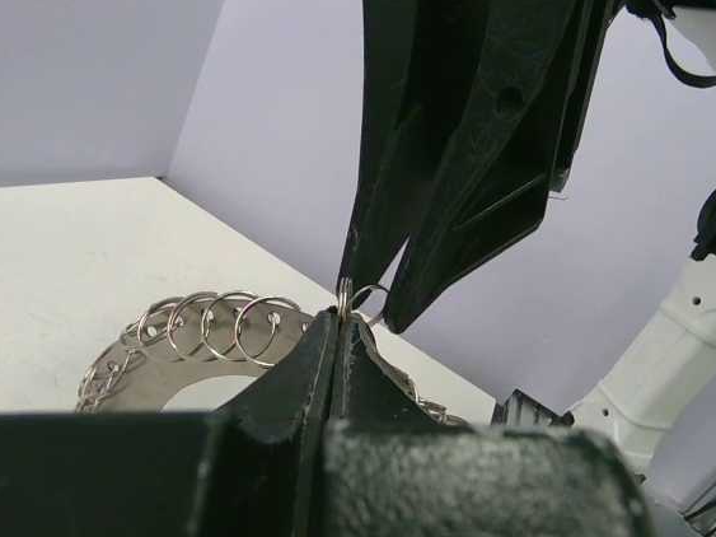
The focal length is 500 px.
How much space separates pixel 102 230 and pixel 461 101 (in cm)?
62.7

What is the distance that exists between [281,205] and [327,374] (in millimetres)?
798

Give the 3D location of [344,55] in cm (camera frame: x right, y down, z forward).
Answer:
(-2.2, -33.3, 77.9)

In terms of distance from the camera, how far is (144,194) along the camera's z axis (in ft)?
2.71

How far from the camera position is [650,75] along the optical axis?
2.094 feet

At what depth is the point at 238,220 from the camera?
0.91 m

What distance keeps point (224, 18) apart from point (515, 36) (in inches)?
32.81

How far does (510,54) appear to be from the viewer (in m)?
0.14

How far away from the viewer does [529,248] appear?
739 millimetres

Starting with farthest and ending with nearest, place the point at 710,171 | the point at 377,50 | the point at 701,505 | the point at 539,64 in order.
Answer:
the point at 701,505, the point at 710,171, the point at 377,50, the point at 539,64

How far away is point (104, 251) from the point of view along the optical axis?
633mm

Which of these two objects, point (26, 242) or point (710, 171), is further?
point (710, 171)

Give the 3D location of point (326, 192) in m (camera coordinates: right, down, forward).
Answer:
(-0.053, -0.126, 0.838)

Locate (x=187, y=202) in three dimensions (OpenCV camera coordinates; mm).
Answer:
(-296, -114, 868)

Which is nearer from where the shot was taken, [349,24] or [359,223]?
[359,223]

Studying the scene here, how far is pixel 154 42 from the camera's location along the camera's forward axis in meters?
0.75

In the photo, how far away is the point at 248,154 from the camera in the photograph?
0.88 meters

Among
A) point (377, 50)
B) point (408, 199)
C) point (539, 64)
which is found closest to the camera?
point (539, 64)

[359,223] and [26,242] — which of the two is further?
[26,242]

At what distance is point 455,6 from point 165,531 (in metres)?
0.17

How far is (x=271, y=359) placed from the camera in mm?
158

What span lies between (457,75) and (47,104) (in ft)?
2.23

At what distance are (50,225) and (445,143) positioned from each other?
61.0 centimetres
